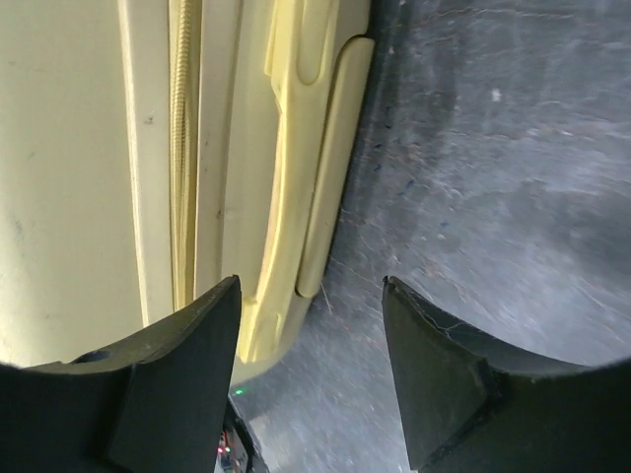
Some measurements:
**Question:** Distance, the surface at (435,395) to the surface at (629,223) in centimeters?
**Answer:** Around 11 cm.

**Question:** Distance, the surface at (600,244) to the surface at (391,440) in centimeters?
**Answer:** It comes to 20 cm.

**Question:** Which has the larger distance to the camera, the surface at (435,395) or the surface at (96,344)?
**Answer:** The surface at (96,344) is deeper.

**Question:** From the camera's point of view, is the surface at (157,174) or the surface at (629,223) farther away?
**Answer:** The surface at (157,174) is further away.

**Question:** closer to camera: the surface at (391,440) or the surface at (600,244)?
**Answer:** The surface at (600,244) is nearer.

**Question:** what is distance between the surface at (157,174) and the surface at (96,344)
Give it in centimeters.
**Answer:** Roughly 10 cm.

